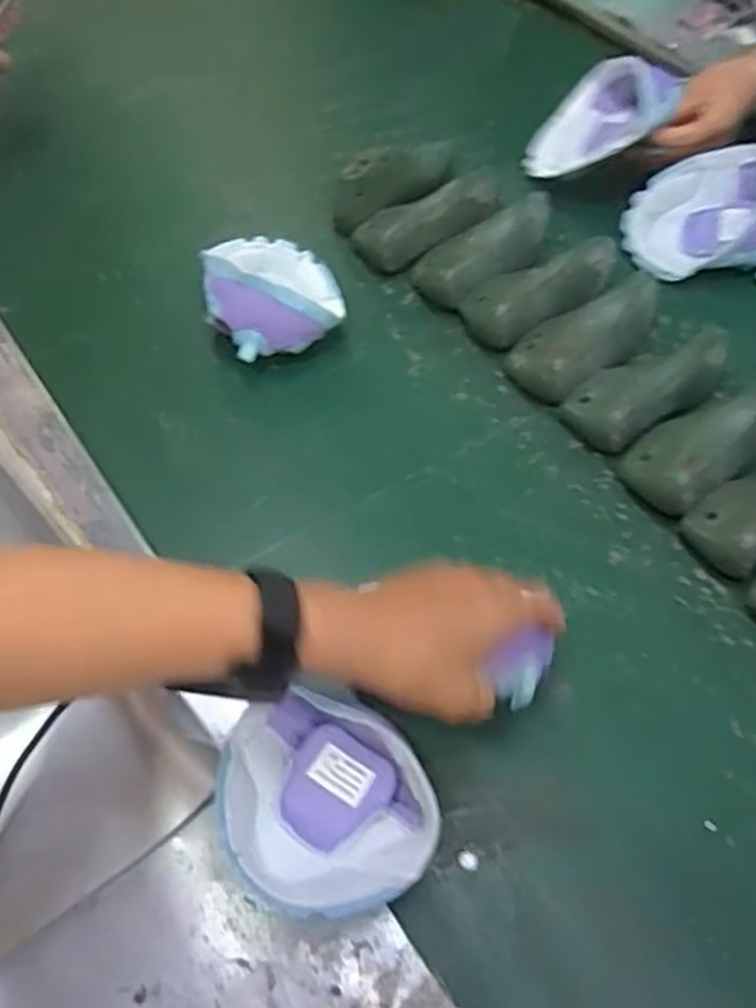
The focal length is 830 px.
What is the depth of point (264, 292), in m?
0.711
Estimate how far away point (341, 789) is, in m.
0.458
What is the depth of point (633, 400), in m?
0.643
